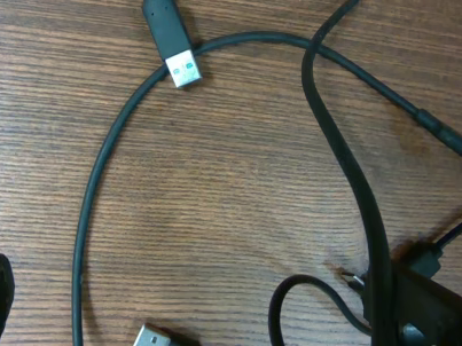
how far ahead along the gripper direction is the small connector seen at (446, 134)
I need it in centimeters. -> 8.8 cm.
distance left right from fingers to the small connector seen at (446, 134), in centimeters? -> 11.8 cm to the right.
